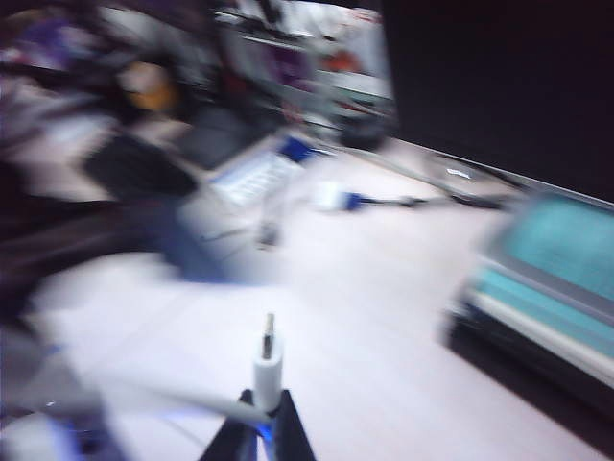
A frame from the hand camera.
Distance from camera to the spot at 345,335: does it exceed 70 cm? Answer yes or no.
no
From the camera's point of view, how much farther is the spot at 259,94 than the spot at 312,351?
around 45.3 cm
Let me know the depth of the spot at 302,45.
around 77.5 cm
